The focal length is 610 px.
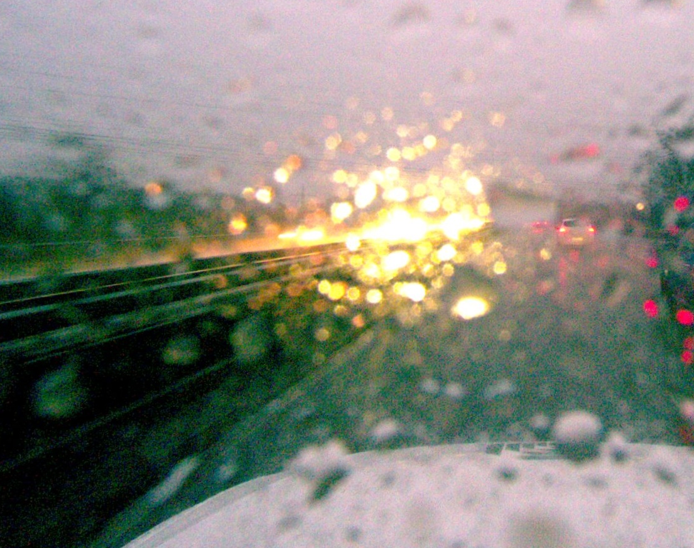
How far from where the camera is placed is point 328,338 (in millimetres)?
8352

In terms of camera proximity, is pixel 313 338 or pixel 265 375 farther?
pixel 313 338

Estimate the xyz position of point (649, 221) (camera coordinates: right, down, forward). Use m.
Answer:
(26.07, -4.24, 48.23)

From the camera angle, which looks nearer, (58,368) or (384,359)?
(58,368)

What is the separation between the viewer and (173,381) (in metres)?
6.13

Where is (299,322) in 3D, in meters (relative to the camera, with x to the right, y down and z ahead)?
(-0.55, 0.66, 9.28)

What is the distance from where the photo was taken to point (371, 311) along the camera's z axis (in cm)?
1029

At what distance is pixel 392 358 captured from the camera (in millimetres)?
6867

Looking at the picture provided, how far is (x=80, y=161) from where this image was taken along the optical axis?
111 ft

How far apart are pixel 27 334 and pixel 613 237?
51.7 metres

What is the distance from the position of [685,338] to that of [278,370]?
15.1 feet

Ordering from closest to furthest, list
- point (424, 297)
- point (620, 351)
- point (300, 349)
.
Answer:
point (620, 351)
point (300, 349)
point (424, 297)

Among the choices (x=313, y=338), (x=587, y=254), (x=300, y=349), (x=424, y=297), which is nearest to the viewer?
(x=300, y=349)

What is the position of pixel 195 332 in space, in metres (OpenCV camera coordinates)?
(-1.23, 0.49, 6.14)

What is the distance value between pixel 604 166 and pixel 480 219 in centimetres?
1200

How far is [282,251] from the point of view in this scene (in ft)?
37.8

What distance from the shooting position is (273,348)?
7.81 m

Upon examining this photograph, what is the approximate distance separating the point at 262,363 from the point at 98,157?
29869 millimetres

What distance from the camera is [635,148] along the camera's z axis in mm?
47933

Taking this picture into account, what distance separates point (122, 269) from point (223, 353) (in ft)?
4.82

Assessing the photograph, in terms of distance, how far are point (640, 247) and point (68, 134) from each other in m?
41.2

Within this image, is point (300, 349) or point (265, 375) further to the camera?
point (300, 349)

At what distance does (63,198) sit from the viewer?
113ft
